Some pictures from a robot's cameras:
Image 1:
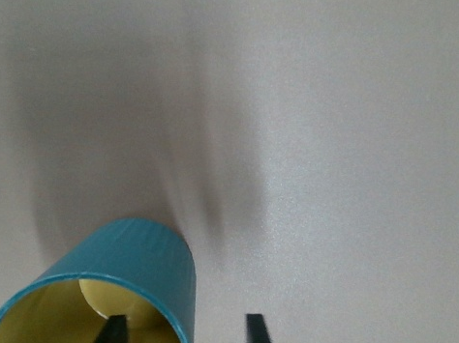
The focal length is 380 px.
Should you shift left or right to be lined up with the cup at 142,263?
left
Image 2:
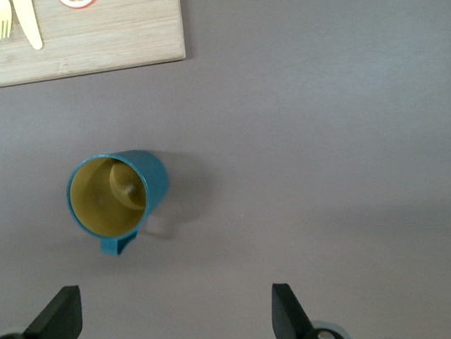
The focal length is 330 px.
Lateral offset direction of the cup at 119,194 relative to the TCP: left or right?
left
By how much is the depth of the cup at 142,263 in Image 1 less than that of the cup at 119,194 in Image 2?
23cm
